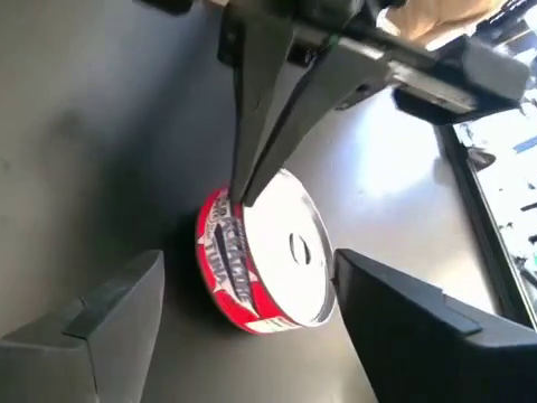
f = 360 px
[request] Give me the side offset to the red-sided tuna can at column 263, row 250, measured from the fingertips. Roughly is fine. Use a full sentence.
[reply] Measured sideways from the fingers, the position of the red-sided tuna can at column 263, row 250 is 1 centimeter to the right.
[request] Is the gripper going to be short of the red-sided tuna can at column 263, row 250 even after moving 4 centimeters in the direction it points? Answer yes or no.
[reply] Yes.
